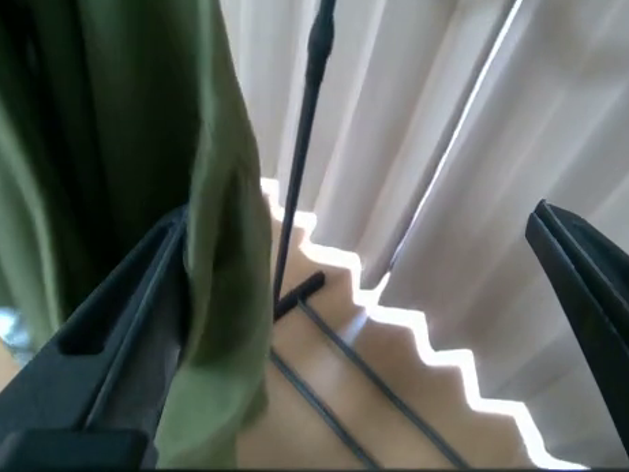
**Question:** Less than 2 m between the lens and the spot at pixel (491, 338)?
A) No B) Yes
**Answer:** B

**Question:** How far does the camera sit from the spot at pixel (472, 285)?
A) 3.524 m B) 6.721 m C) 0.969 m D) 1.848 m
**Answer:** C

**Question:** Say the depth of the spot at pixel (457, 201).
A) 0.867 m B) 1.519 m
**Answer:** A

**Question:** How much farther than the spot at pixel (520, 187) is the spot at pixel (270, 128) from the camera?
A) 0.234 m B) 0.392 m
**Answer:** B

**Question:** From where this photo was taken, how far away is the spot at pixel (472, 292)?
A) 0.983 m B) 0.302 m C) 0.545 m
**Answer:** A

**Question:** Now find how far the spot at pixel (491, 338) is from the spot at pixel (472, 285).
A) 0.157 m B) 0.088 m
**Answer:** A

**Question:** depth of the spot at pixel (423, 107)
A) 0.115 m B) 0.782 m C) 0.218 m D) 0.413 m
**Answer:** B

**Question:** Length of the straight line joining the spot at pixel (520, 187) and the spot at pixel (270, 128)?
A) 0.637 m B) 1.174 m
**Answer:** A

